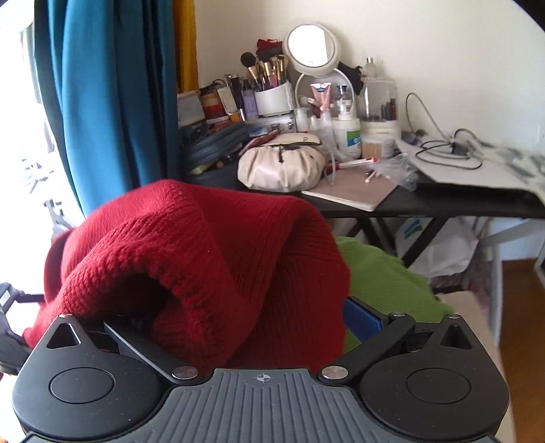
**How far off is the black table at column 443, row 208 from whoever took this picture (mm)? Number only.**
440

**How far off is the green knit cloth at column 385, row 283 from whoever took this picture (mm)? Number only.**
241

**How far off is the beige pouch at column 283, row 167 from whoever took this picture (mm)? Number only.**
529

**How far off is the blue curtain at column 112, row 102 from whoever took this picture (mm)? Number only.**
363

